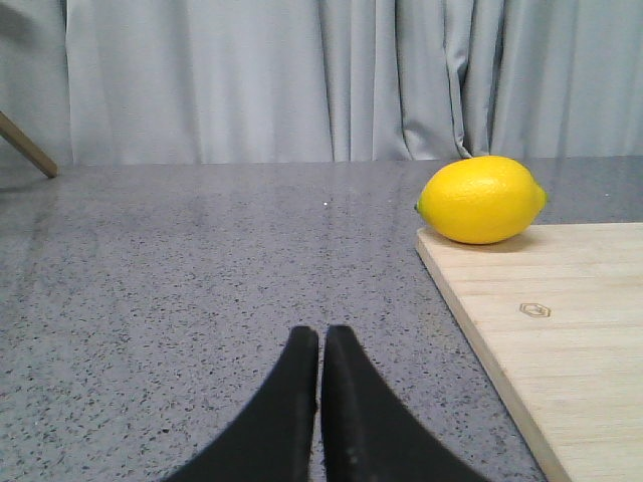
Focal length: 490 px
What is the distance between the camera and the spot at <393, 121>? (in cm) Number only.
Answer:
71.6
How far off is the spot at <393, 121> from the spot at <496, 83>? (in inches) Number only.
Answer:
6.0
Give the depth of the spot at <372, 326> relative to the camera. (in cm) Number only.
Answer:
31.3
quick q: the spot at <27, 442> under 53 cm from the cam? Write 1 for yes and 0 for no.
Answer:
1
